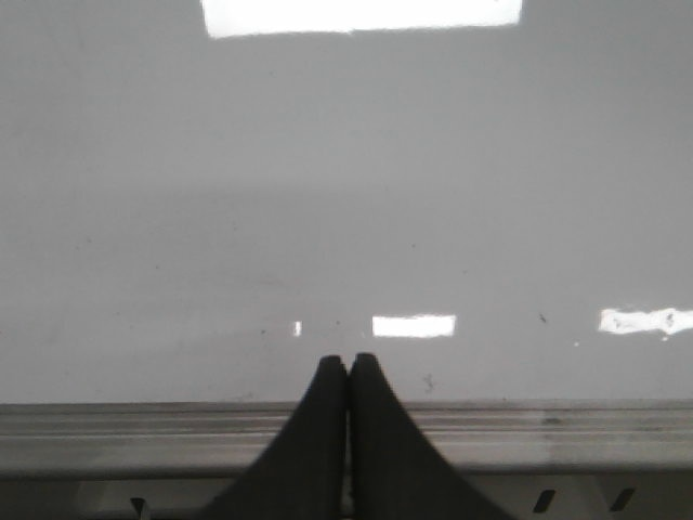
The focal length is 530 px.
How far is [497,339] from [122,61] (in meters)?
0.146

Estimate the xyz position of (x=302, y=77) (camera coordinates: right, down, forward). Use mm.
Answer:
(-15, -55, 169)

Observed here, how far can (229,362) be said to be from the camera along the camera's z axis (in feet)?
0.532

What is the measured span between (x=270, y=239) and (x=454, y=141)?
6.6 centimetres

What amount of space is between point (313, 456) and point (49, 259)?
0.126 metres

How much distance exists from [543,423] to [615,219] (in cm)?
6.8

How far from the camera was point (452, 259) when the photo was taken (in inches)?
6.57

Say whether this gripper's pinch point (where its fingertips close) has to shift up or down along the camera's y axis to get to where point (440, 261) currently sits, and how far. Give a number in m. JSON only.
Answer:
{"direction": "up", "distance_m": 0.028}

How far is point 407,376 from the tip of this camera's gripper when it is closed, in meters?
0.050

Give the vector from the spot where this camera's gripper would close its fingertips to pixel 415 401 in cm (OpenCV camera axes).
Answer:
(1.9, 1.5, 4.6)

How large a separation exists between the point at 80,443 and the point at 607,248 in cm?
17.0

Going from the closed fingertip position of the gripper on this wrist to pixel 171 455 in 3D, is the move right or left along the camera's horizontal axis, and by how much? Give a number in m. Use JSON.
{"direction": "left", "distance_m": 0.053}

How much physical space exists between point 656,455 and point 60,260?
7.29 inches

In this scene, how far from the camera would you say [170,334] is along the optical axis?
162 mm

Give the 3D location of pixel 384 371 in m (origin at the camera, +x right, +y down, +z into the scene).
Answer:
(0.010, 0.037, 0.163)

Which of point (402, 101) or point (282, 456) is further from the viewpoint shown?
point (402, 101)

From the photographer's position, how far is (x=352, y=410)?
3.51 inches

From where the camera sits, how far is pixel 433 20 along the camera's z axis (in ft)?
0.565

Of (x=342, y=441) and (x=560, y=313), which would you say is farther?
(x=560, y=313)

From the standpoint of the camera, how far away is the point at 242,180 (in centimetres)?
16.6

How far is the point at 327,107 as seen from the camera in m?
0.169

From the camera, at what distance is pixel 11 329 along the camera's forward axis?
0.161m

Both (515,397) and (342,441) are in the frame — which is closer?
(342,441)

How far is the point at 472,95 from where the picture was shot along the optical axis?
171mm

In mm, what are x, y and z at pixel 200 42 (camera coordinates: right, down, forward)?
(-47, -65, 169)
